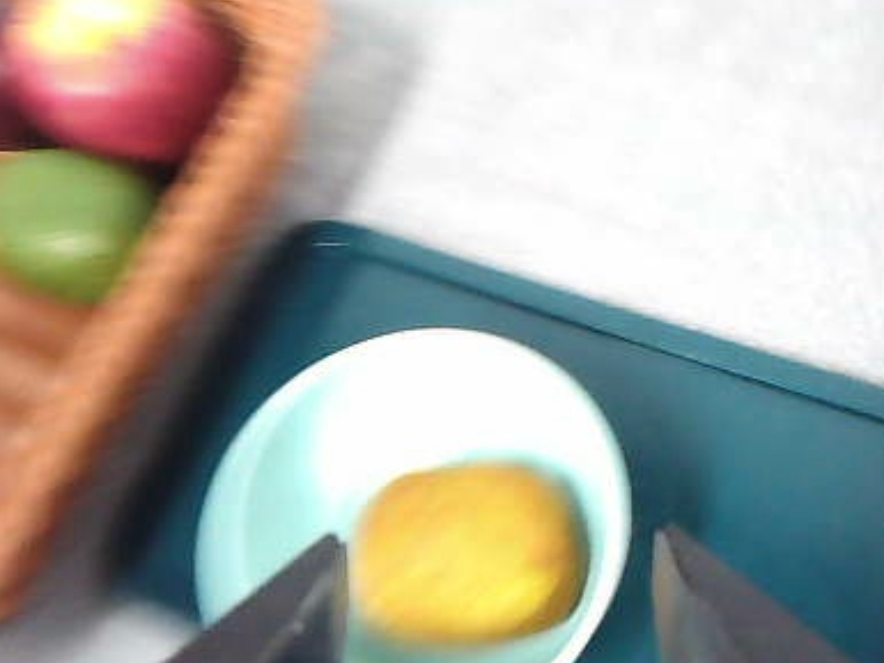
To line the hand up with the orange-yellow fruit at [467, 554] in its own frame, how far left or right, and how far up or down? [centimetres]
You'd move 0.9 centimetres left and 9.9 centimetres down.
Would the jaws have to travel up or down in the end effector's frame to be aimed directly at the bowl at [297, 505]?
It's down in the gripper's frame.
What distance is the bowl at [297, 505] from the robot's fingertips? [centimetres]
It measures 21.6 centimetres.
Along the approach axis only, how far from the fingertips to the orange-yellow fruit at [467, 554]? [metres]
It's 0.149 metres.
